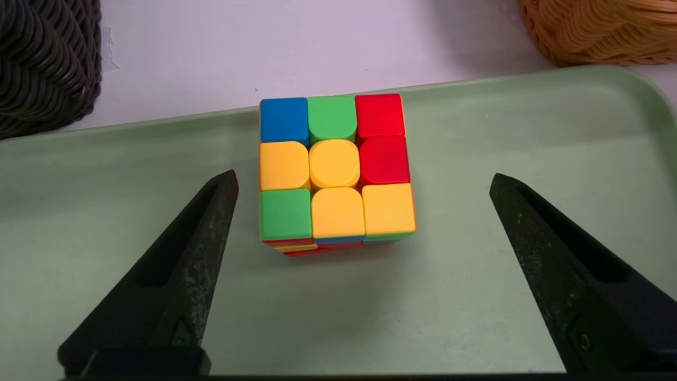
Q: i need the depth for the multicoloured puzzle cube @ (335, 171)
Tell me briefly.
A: In this image, the depth of the multicoloured puzzle cube @ (335, 171) is roughly 0.125 m.
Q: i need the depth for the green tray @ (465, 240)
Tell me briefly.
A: In this image, the depth of the green tray @ (465, 240) is roughly 0.175 m.
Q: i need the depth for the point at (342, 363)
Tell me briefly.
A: In this image, the depth of the point at (342, 363) is roughly 0.159 m.
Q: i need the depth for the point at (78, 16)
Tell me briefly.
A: In this image, the depth of the point at (78, 16) is roughly 0.177 m.
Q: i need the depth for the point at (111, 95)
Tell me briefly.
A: In this image, the depth of the point at (111, 95) is roughly 0.197 m.
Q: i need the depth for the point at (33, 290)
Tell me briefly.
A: In this image, the depth of the point at (33, 290) is roughly 0.167 m.
